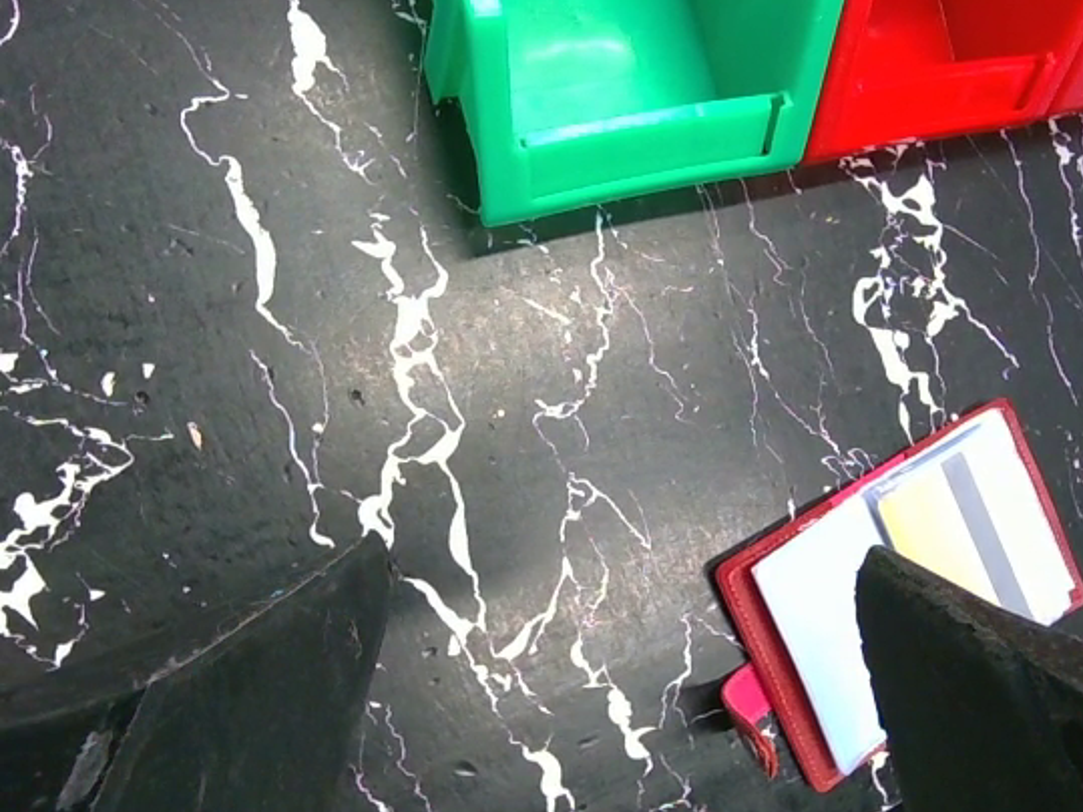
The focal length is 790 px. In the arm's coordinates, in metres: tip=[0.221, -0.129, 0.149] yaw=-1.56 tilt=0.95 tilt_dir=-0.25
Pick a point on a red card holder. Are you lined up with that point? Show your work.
Red card holder: at (770, 676)
Where the gripper would land, going straight down: (490, 525)
Error right in the image ≈ 0.106 m
Error up in the image ≈ -0.058 m
Image right, in the arm's axes = (cos(yaw), sin(yaw)) = (cos(-1.56), sin(-1.56)) = (0.011, -1.000)
Image up, in the arm's axes = (-sin(yaw), cos(yaw)) = (1.000, 0.011)
Move = error right × image right + error up × image up = 0.106 × (0.011, -1.000) + (-0.058) × (1.000, 0.011) = (-0.057, -0.107) m
Goal = tip + move = (0.221, -0.129) + (-0.057, -0.107) = (0.164, -0.236) m
Length of the move = √((-0.057)² + (-0.107)²) = 0.121 m
Lined up (within 0.02 m)? 0.121 ≥ 0.02, so no
